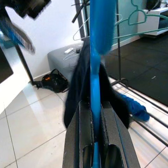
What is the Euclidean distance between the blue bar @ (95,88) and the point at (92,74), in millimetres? It's about 9 millimetres.
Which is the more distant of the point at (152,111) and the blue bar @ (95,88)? I think the point at (152,111).
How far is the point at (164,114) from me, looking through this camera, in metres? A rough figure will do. It's about 1.03 metres away.
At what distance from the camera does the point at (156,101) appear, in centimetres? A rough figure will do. 116 centimetres from the camera.
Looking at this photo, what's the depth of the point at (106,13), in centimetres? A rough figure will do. Estimated at 8 centimetres.
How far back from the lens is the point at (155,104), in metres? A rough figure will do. Close to 1.10 metres.
